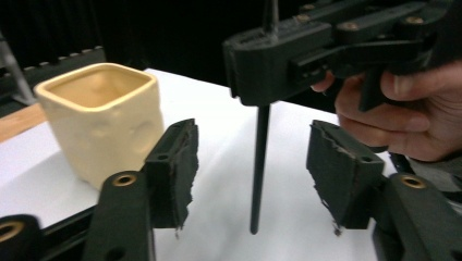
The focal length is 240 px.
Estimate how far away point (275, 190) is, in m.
0.27
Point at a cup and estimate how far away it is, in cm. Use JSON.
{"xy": [106, 94], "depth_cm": 26.7}
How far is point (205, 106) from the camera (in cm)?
40.8
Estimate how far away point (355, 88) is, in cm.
15.4
